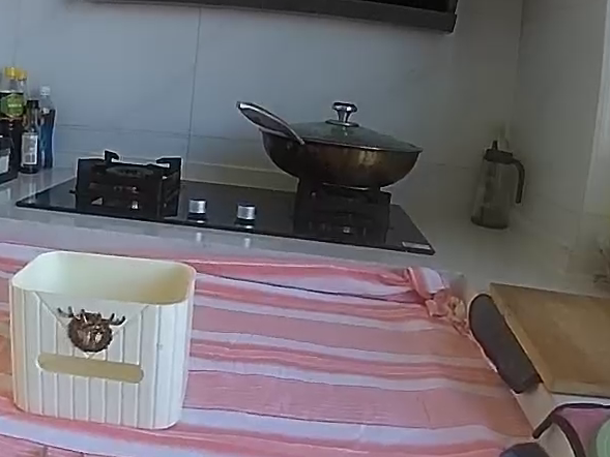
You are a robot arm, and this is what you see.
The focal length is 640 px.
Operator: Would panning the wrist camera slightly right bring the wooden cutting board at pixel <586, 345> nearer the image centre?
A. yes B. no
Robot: A
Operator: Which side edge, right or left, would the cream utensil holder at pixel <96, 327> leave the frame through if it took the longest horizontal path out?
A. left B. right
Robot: B
